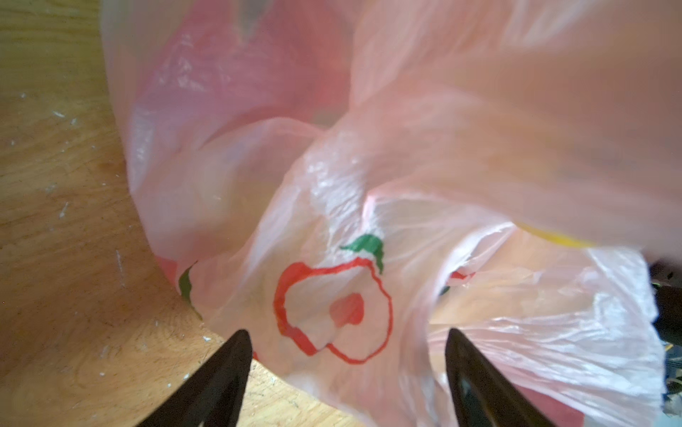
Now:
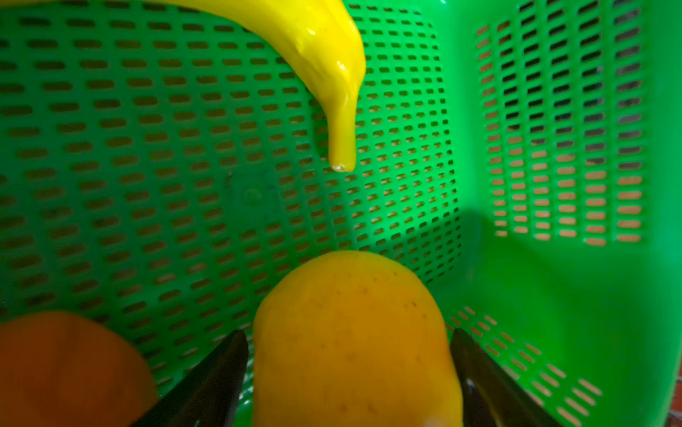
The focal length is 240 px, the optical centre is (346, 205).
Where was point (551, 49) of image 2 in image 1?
out of view
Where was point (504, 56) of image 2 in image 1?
out of view
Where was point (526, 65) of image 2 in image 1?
out of view
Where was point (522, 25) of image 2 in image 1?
out of view
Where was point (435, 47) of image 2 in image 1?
out of view
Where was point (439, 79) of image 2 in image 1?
out of view
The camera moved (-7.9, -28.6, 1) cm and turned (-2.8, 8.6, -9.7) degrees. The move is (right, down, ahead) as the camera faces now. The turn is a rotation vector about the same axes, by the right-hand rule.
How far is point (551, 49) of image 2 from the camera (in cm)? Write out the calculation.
Same point in image 1: out of view, so can't triangulate
Estimated depth ≈ 13.2 cm
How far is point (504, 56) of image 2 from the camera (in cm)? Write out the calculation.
Same point in image 1: out of view, so can't triangulate
Estimated depth ≈ 14.6 cm
